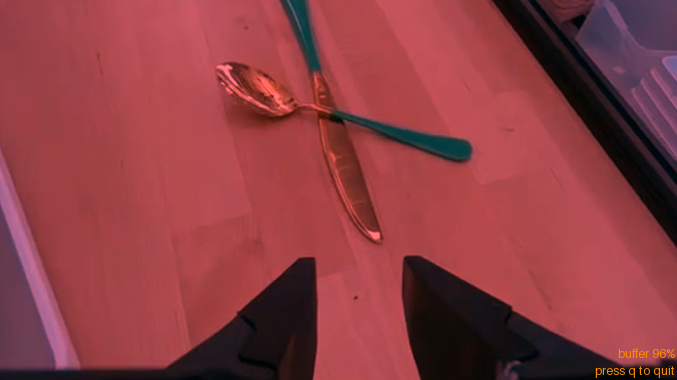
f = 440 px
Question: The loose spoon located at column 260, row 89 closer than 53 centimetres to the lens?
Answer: yes

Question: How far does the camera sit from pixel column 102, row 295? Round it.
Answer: Estimated at 22 centimetres.

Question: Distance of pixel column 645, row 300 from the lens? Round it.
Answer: Looks like 26 centimetres.

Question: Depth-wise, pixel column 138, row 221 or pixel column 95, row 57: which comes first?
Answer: Looks like pixel column 138, row 221.

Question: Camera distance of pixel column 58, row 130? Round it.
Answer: 27 centimetres or so.

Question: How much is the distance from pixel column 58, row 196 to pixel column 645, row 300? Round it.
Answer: 34 centimetres

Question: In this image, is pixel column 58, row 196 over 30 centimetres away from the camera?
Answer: no

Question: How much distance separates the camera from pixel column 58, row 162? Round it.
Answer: Pixel column 58, row 162 sits about 26 centimetres away.

